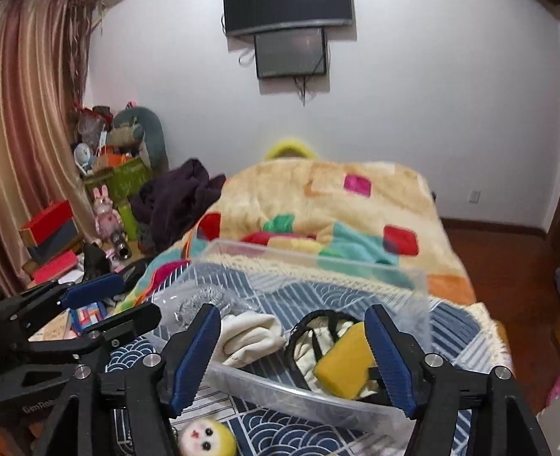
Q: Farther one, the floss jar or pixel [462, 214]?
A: The camera can't see the floss jar from here.
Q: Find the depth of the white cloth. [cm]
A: 21.1 centimeters.
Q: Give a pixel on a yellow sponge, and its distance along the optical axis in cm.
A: [344, 361], 18.0 centimeters
